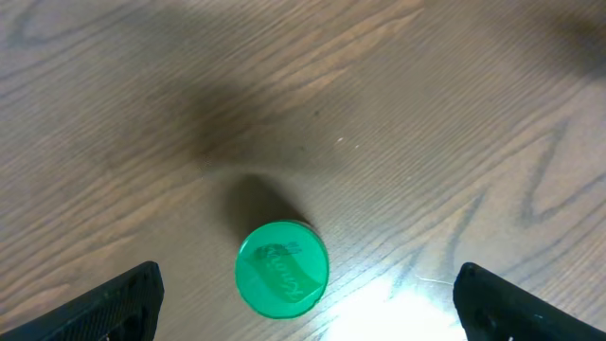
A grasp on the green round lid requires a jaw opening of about sixty-three millimetres.
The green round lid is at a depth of two hundred nine millimetres.
